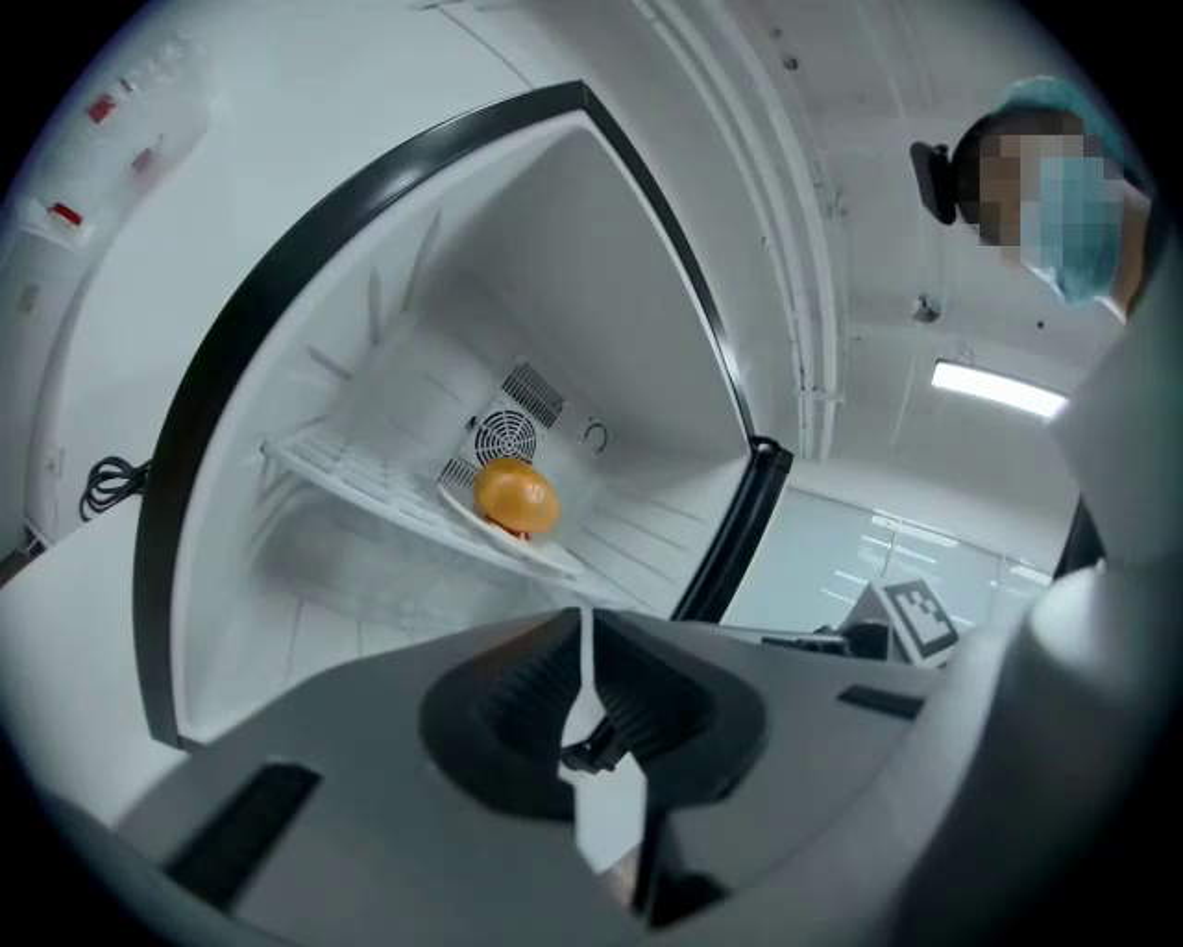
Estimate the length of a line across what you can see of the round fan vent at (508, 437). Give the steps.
Physical size ≈ 7.4 cm
Edges: (475, 437), (535, 437)
Size in pixels = 535 - 475 = 60 px
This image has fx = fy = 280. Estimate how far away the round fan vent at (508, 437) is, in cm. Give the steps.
Distance = focal length * physical size / size in pixels = 280 * 7.4 / 60 = 34.5 cm
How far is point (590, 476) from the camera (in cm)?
43.7
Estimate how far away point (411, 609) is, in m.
0.29
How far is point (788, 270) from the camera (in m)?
1.15
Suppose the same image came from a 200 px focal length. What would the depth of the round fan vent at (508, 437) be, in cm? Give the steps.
Distance = focal length * physical size / size in pixels = 200 * 7.4 / 60 = 24.7 cm
